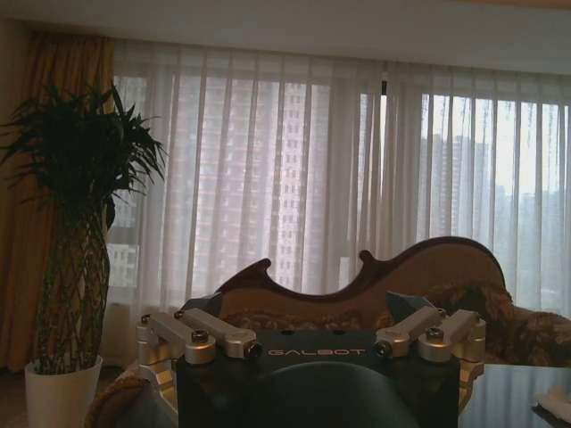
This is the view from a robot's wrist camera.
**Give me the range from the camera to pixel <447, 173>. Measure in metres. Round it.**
approximately 2.66 metres

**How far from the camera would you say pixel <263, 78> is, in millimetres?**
approximately 2598 millimetres

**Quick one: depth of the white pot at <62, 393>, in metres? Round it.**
approximately 1.62 metres

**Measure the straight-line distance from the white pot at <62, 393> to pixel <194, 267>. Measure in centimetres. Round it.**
approximately 107 centimetres

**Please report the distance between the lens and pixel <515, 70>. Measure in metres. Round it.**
approximately 2.51 metres

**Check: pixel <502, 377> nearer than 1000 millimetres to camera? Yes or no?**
yes

